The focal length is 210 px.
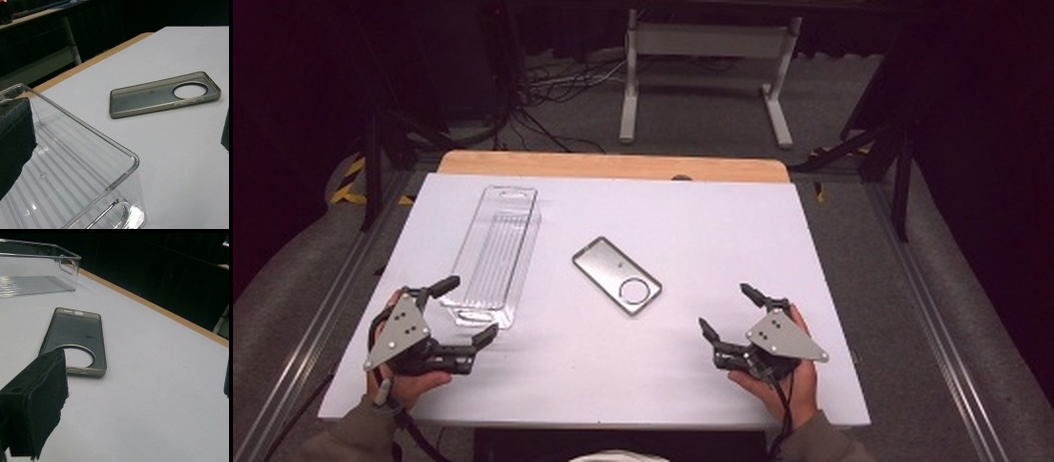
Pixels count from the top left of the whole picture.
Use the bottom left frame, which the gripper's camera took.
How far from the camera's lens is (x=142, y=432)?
19.7 centimetres

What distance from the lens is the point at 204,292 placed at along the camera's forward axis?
5.306 ft

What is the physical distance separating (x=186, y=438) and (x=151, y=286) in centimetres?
152.4

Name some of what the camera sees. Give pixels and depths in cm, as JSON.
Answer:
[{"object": "case", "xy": [73, 342], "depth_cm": 29.7}]

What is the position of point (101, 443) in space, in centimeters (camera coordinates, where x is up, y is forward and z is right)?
(-8.3, 18.0, -1.1)

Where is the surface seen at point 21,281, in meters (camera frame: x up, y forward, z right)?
(0.137, 0.439, -0.191)

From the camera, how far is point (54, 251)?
1.575 ft

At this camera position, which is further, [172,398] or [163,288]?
[163,288]

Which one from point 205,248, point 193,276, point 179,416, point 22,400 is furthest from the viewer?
point 193,276

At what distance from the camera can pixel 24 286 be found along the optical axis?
1.405ft

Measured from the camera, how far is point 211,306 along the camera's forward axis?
163.6 centimetres

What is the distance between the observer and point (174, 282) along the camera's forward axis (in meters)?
1.593

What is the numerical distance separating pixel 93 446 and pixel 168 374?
0.150 metres

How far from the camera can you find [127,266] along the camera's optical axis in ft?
5.113

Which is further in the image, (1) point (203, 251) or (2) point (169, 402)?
(1) point (203, 251)

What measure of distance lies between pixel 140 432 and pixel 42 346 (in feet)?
0.533

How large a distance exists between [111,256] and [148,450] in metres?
1.557

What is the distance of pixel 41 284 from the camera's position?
45.1cm
